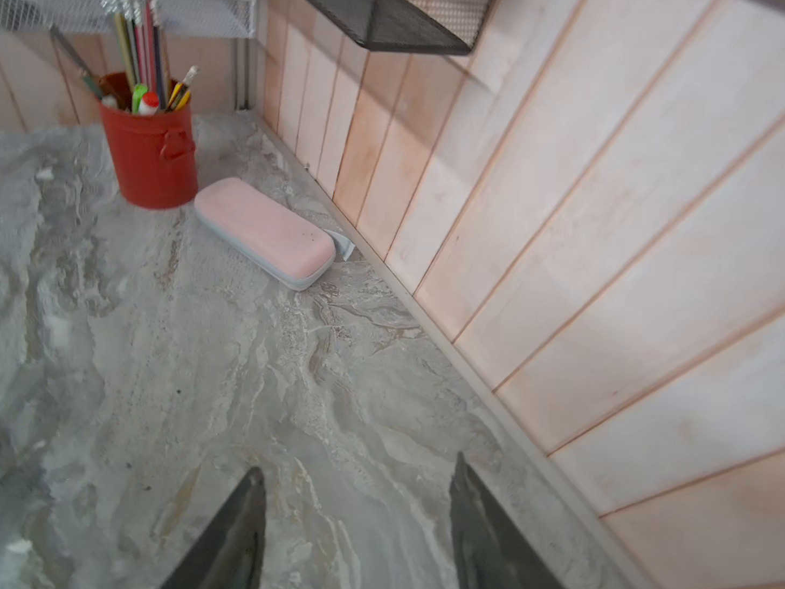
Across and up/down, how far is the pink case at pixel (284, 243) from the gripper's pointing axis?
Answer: Left 91 millimeters and down 58 millimeters
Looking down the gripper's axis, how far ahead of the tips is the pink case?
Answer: Around 317 millimeters
